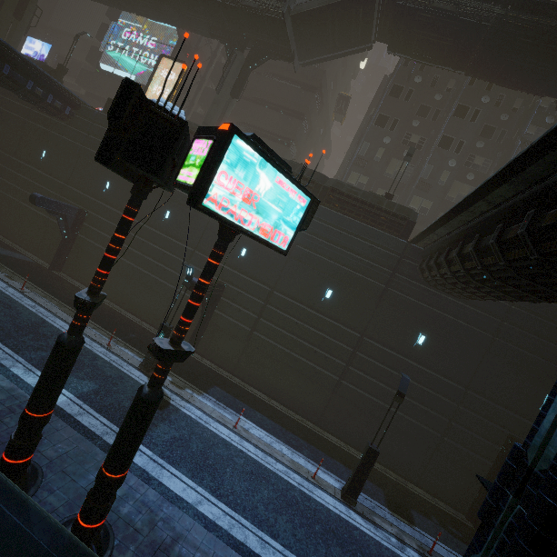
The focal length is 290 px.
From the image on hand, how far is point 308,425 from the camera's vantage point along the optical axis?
16728 mm

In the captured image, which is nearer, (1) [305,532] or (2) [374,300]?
(1) [305,532]

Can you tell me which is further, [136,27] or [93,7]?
[93,7]

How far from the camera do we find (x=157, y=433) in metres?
10.8

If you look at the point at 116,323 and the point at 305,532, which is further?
the point at 116,323

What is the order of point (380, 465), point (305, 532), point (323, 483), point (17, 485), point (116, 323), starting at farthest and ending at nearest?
1. point (116, 323)
2. point (380, 465)
3. point (323, 483)
4. point (305, 532)
5. point (17, 485)

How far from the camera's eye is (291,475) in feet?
39.5

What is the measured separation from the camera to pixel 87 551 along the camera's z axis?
6347mm

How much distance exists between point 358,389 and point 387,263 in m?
7.44

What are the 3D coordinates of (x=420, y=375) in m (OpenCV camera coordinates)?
(7.80, 5.34, 16.00)

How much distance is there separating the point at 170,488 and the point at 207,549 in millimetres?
1997

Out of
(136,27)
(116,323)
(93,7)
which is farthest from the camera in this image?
(93,7)

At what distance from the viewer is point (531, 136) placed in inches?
954

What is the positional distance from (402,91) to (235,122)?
56.4 feet

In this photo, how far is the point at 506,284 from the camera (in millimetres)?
8832

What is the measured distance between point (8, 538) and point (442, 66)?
31.9 m

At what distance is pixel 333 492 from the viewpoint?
40.1 ft

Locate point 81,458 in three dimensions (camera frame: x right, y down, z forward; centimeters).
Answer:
(-573, 522, 856)

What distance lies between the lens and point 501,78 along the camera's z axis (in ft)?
66.4

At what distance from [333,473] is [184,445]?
7077 millimetres

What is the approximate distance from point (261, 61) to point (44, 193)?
1982cm

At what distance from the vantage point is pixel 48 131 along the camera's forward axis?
22.5m

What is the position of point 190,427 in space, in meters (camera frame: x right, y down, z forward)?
(-3.60, 6.08, 11.98)
